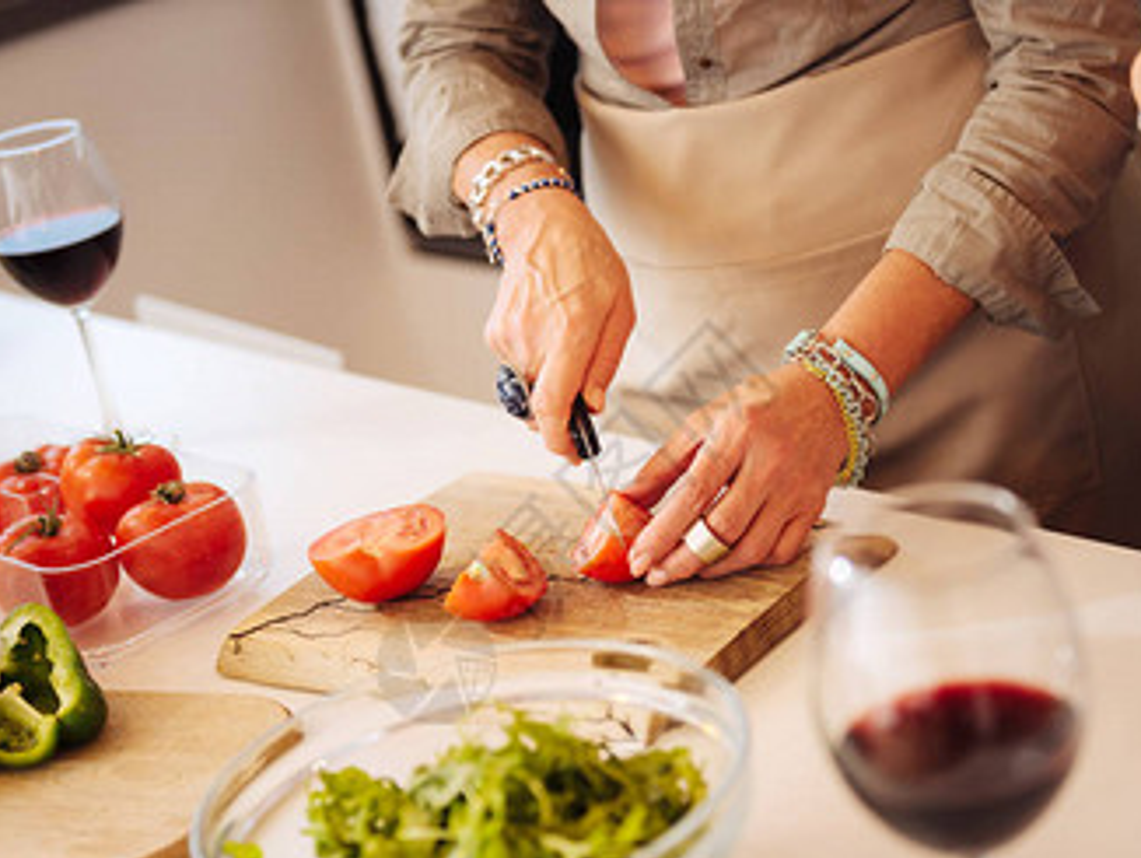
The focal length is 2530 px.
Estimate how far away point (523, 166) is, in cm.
140.4
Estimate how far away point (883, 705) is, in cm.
85.2
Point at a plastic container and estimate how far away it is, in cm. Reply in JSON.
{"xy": [127, 597], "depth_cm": 130.0}
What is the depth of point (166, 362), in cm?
166.2
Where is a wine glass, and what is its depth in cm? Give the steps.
Location: (54, 222)
Endpoints: (22, 127), (117, 425)
Size in pixels = √((117 - 22)² + (425 - 127)²) = 313 px
Real size ≈ 17.1 cm
Depth = focal length × real size / size in pixels = 2530 × 17.1 / 313 = 138.2 cm
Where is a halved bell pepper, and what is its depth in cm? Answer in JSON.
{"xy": [26, 695], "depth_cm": 117.0}
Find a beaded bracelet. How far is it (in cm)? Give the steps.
Location: (848, 393)
Endpoints: (810, 330), (866, 471)
Size in pixels = √((866 - 810)² + (471 - 330)²) = 152 px
Real size ≈ 7.7 cm
Depth = focal length × real size / size in pixels = 2530 × 7.7 / 152 = 128.2 cm
